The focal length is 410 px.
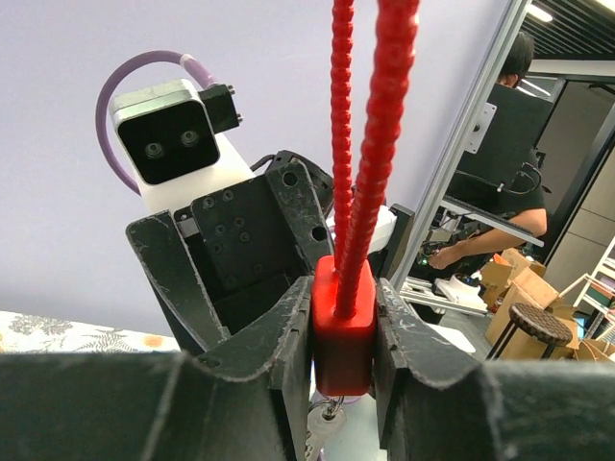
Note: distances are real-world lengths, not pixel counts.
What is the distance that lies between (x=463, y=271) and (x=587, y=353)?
2213 mm

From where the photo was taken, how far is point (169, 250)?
0.194 meters

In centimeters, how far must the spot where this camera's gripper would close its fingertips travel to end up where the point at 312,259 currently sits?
4.5

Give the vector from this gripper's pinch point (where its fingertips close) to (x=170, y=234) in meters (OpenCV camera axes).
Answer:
(-0.075, -0.018, 0.048)

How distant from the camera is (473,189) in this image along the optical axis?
0.999 m

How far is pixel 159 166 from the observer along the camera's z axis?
22.2cm

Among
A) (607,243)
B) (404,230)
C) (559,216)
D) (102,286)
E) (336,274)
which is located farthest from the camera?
(559,216)

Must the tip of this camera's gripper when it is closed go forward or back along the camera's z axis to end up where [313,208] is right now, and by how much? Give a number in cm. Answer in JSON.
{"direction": "forward", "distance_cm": 5.6}

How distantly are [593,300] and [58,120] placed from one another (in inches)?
164.83

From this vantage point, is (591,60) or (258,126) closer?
(258,126)

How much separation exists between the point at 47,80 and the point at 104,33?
0.381ft

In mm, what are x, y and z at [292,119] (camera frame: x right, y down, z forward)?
(-25, -202, 759)

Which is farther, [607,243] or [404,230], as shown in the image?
[607,243]

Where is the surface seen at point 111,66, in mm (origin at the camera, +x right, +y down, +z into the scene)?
(-310, -262, 691)

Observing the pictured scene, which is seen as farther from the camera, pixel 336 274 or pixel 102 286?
pixel 102 286

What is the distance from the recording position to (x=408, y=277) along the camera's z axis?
1538 millimetres

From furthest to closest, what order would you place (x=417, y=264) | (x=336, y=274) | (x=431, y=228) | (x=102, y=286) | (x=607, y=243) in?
(x=607, y=243) → (x=417, y=264) → (x=431, y=228) → (x=102, y=286) → (x=336, y=274)

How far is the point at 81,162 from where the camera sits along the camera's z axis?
73.5cm

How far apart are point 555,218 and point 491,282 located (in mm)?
1692

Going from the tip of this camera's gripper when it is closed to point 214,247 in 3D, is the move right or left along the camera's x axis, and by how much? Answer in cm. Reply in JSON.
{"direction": "left", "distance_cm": 5.8}

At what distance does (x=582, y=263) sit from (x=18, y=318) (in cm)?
495.2

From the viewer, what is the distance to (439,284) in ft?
4.929

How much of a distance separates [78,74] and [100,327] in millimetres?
443

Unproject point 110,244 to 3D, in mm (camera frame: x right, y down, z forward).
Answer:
(-356, 26, 789)

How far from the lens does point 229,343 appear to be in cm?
8.8

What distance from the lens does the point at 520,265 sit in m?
3.659

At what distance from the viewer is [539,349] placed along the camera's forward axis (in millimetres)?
2818
